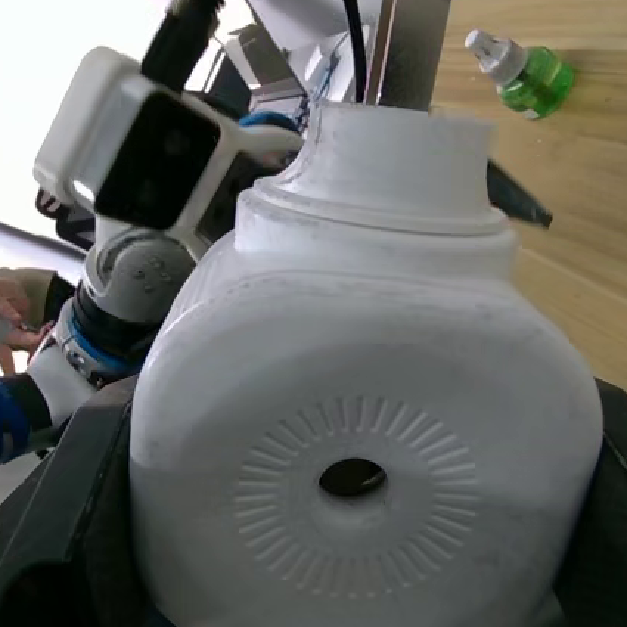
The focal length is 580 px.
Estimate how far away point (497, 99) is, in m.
0.465
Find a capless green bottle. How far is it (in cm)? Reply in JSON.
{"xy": [533, 80], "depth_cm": 40.0}
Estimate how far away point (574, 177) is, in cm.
36.9
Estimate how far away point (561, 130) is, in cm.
39.3
